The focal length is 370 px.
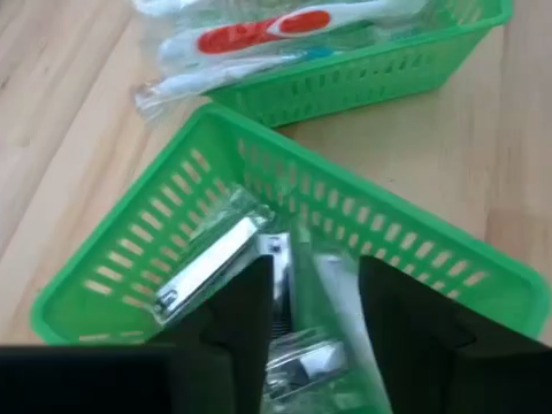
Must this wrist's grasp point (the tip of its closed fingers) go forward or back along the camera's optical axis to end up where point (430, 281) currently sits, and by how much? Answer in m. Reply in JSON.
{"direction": "forward", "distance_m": 0.049}

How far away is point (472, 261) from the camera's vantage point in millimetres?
133

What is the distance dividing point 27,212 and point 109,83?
0.321 ft

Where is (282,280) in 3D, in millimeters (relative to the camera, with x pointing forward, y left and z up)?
(176, -3, -35)

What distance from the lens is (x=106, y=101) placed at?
0.246m

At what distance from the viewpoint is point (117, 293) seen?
15.4cm

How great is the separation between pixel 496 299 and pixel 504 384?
0.105 m

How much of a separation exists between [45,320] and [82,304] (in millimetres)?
14

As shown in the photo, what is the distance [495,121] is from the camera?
0.679 ft

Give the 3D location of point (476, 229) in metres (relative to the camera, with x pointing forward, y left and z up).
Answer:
(0.185, -0.102, -0.011)

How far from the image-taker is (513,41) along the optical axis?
0.742ft

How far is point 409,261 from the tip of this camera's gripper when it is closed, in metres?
0.065

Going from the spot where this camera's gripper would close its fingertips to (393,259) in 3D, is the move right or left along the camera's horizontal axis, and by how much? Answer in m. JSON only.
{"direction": "right", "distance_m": 0.039}

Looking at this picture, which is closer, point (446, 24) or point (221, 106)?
point (221, 106)

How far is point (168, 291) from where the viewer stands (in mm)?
179

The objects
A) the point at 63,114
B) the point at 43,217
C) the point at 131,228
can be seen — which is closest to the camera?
the point at 131,228

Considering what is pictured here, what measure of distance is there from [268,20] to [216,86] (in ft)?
0.132

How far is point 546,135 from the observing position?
0.656ft

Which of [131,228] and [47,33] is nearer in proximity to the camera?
[131,228]

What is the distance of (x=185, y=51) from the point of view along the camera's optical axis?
148 mm

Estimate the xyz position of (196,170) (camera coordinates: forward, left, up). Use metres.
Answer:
(0.169, 0.036, 0.016)

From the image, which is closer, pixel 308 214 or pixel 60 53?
pixel 308 214

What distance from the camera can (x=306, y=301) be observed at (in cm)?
17.7

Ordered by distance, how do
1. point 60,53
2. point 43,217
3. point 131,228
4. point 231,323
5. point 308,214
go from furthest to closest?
point 60,53
point 43,217
point 308,214
point 131,228
point 231,323

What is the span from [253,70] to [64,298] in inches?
4.62

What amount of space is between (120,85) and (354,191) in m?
0.187

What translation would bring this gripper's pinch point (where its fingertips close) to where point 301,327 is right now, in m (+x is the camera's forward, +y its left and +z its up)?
(0.063, 0.001, -0.036)
